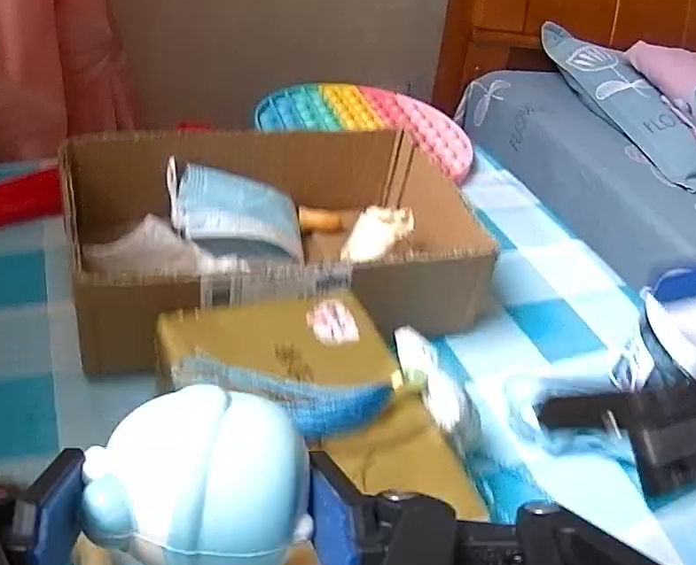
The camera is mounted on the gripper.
The cardboard box at (276, 316) farther than the pale blue soft toy at (200, 484) by, in meters? Use a full sentence. Answer: The cardboard box at (276, 316) is more remote from the camera than the pale blue soft toy at (200, 484) by 0.166 m.
